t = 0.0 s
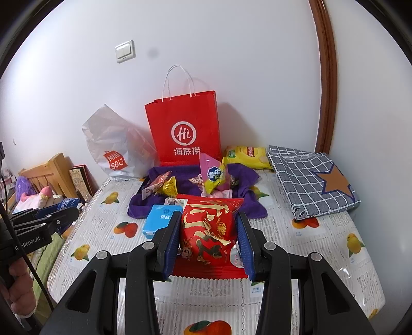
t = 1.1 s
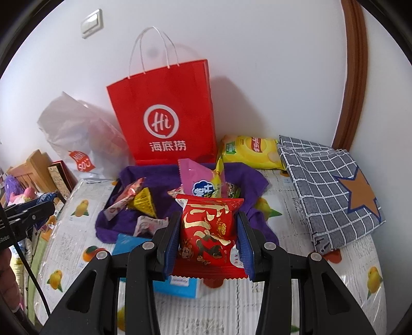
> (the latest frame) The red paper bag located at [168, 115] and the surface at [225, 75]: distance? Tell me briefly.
Estimated: 19.7 cm.
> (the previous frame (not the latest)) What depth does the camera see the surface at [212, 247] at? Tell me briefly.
About 9.4 cm.
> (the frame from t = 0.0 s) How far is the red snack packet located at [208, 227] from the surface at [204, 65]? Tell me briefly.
~57.0 cm
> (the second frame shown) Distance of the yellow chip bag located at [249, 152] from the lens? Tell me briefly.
40.4 cm from the camera.
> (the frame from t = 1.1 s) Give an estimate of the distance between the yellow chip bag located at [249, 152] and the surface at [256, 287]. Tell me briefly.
Around 31.8 cm, point to point.
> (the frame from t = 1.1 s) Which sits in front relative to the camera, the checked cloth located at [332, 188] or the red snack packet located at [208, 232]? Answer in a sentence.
The closer one is the red snack packet.
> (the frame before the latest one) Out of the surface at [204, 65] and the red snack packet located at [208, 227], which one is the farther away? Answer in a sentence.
The surface at [204, 65] is farther.
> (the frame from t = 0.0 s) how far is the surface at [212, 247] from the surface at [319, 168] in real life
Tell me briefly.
Around 57.3 cm, point to point.
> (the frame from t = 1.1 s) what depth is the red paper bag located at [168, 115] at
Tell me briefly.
Around 31.6 cm.
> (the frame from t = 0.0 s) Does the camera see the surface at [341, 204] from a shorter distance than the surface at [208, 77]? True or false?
True.
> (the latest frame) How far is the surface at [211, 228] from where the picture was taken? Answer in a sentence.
It's 10.2 cm away.
